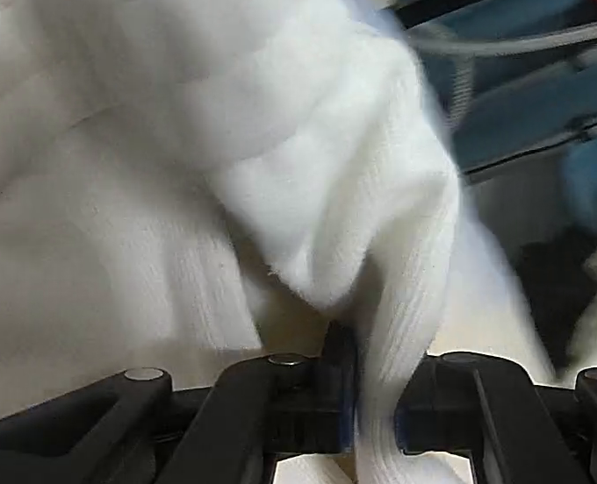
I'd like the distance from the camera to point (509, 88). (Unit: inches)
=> It's 50.0 in away.
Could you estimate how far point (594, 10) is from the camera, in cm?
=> 113.5 cm from the camera.
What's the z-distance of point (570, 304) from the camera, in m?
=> It's about 1.053 m away.
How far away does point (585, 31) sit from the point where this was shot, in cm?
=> Maybe 97.3 cm.
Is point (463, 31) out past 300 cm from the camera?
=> no
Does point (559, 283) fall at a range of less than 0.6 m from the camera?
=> no
